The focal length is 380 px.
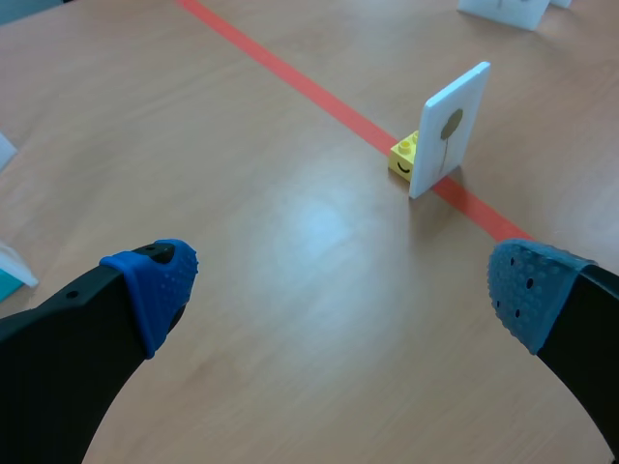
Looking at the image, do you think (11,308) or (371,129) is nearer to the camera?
(11,308)

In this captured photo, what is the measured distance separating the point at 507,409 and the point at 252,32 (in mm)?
418

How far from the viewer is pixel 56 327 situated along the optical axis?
6.8cm

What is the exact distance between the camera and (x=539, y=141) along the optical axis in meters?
0.311

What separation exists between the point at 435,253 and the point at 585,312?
18.4 centimetres

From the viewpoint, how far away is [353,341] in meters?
0.228

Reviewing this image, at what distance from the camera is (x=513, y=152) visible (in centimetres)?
30.6

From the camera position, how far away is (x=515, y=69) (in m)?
0.364

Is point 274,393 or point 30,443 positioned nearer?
point 30,443

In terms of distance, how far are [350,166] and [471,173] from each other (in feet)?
0.308

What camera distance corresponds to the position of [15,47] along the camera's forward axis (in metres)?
0.412

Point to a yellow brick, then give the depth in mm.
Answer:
[405,156], 282 mm

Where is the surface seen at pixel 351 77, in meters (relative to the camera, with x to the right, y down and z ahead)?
(0.037, -0.155, 0.363)

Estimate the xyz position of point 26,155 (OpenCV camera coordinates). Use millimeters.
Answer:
(-247, -73, 324)

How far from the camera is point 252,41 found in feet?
1.324

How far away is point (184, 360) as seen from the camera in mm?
226

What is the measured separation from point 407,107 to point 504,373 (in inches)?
9.12

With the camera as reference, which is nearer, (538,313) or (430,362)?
(538,313)
